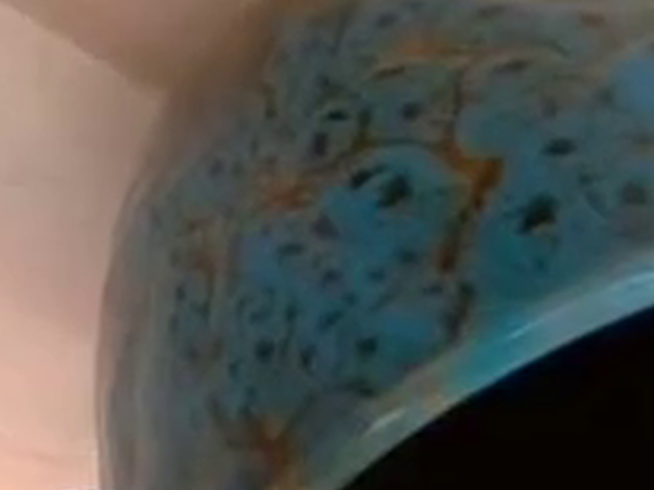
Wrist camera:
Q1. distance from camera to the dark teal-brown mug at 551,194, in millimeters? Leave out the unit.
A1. 81

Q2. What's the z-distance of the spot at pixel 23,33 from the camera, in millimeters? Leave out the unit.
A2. 156

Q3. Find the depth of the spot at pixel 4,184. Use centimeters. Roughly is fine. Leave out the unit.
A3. 17

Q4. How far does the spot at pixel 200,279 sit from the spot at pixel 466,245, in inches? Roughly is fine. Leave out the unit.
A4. 1

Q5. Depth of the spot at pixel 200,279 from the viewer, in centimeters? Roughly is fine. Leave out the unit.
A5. 10

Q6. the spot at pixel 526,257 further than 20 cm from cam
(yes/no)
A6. no

